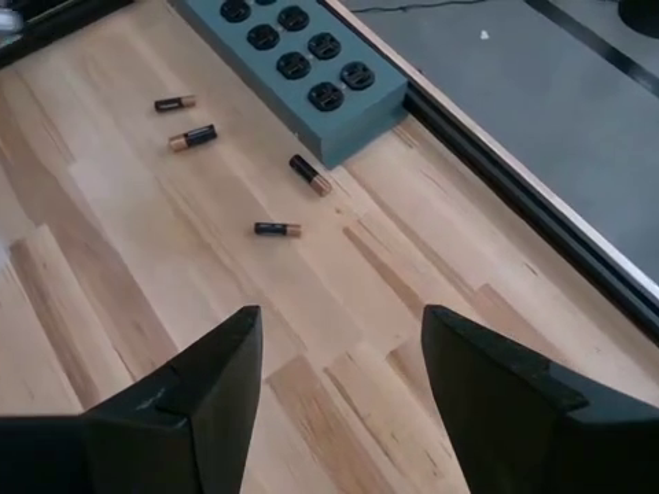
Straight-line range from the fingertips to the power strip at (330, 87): thirty-six centimetres.
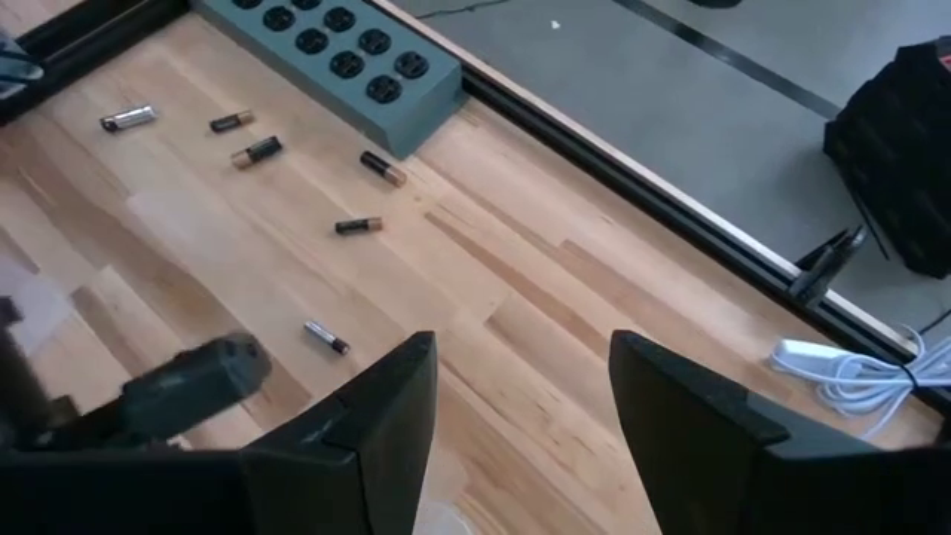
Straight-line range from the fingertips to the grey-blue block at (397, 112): forty centimetres.
